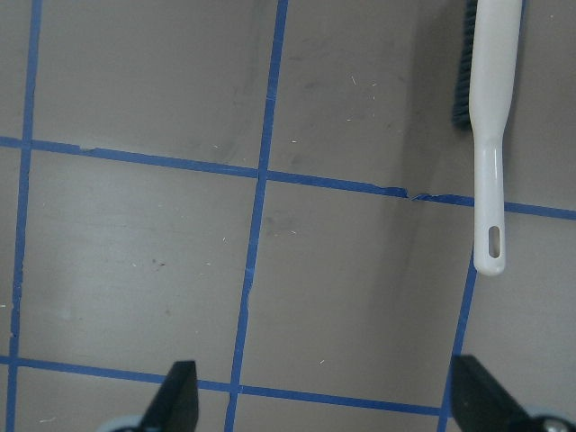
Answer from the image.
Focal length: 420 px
In the end effector frame, what up/down move lines me up with the brush? 15.4 centimeters up
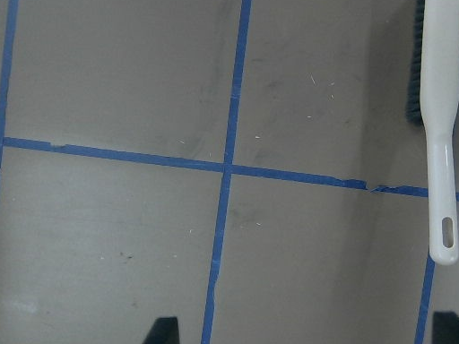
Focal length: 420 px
In the end effector frame, what up/down move lines me up with the brush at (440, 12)? 18.8 centimeters up
